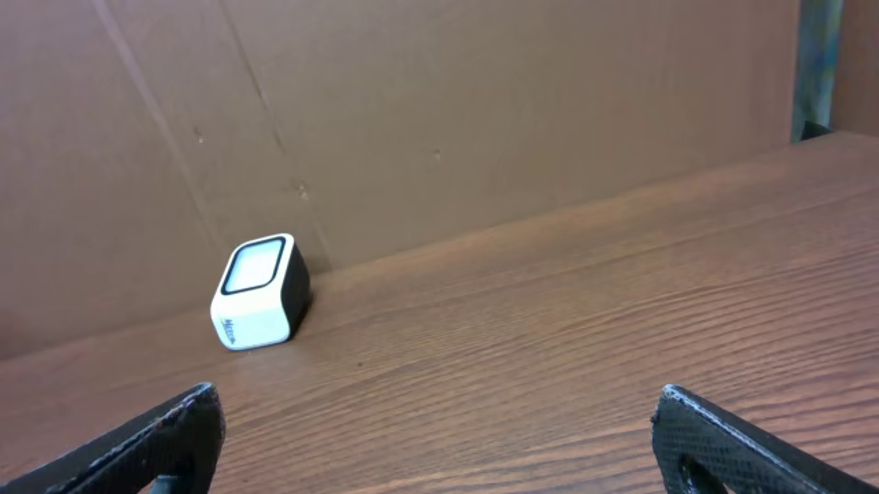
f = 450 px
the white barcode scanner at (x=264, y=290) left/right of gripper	left
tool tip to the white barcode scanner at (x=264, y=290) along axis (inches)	14.1
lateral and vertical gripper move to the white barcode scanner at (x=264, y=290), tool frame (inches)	left 7.6, down 7.1
